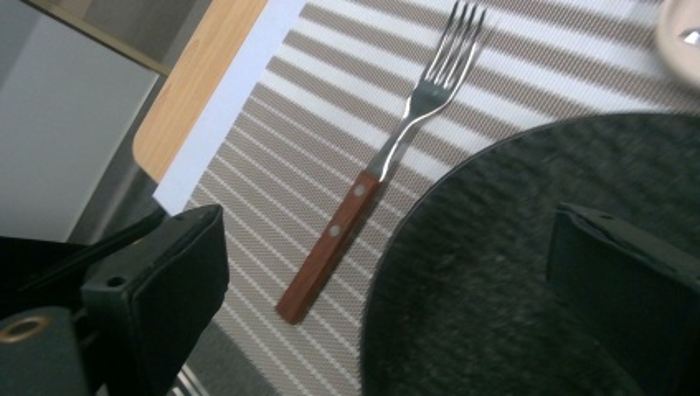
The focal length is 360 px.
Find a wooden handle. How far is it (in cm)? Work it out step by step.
Location: (324, 258)
Opposite edges: (285, 320), (374, 177)
Size in the image = √((374 - 285)² + (320 - 177)²) = 168 px
Real size ≈ 9.7 cm
Distance = focal length × real size / size in the image = 360 × 9.7 / 168 = 20.8 cm
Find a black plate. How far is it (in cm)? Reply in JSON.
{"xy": [469, 332], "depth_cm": 16.0}
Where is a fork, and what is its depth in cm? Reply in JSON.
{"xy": [448, 68], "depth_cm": 20.6}
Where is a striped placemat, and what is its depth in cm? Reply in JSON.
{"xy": [570, 61], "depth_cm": 17.9}
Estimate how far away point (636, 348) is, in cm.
6.6
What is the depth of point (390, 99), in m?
0.218
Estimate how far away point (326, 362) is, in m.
0.201
